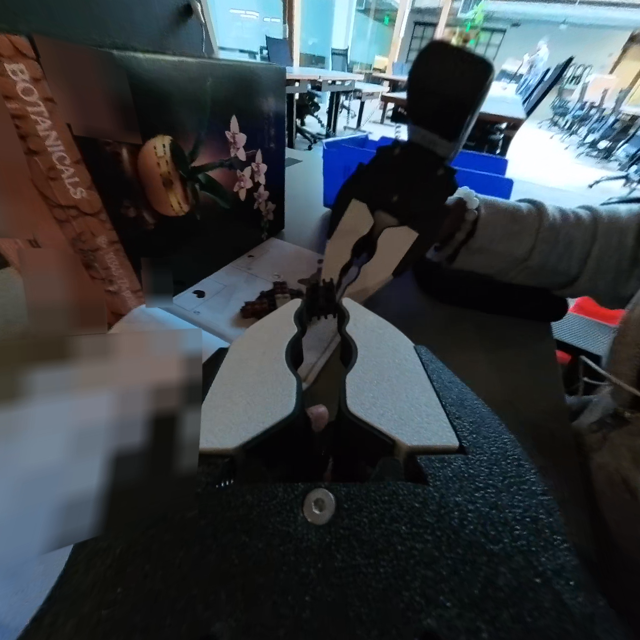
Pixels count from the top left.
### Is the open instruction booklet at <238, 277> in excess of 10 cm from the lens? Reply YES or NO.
YES

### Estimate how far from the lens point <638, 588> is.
approximately 14.2 cm

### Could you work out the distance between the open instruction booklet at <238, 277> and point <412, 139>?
approximately 22.3 cm

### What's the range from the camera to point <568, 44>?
approximately 438.8 cm

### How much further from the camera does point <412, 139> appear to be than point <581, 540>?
approximately 5.4 cm

